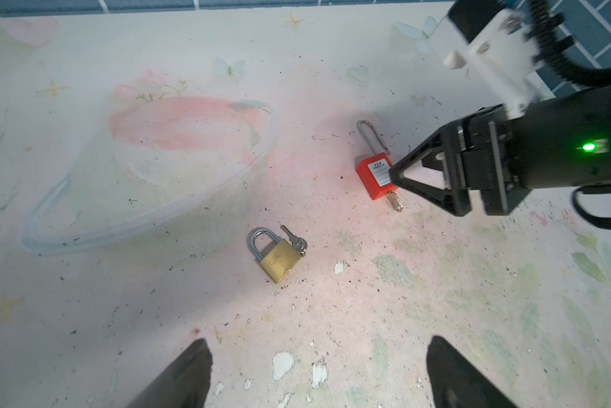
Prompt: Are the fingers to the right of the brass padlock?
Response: yes

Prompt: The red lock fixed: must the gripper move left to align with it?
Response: no

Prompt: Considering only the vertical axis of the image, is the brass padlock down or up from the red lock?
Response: down

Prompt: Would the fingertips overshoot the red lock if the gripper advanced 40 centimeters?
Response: yes

